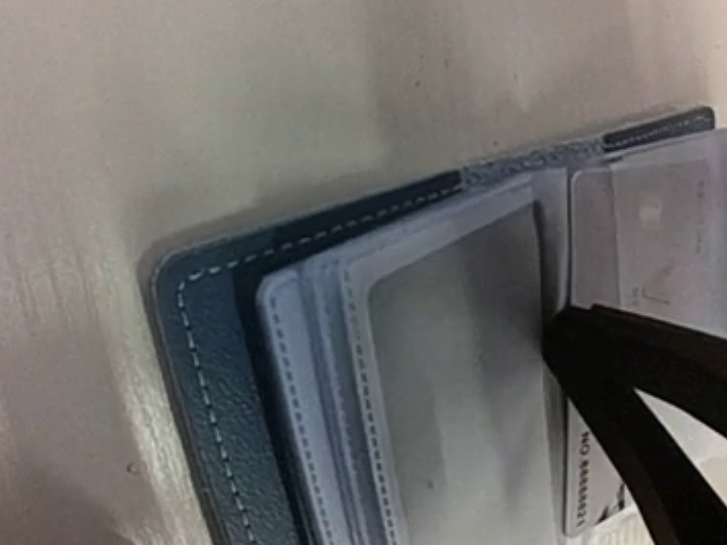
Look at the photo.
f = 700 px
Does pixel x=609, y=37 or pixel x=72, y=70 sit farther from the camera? Pixel x=609, y=37 is the more distant one.
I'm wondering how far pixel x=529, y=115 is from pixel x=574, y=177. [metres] About 0.015 m.
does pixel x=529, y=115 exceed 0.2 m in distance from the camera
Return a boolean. false
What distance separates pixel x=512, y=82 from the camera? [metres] 0.131 m, roughly.
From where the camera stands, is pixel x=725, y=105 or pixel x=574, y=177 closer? Pixel x=574, y=177 is closer to the camera.
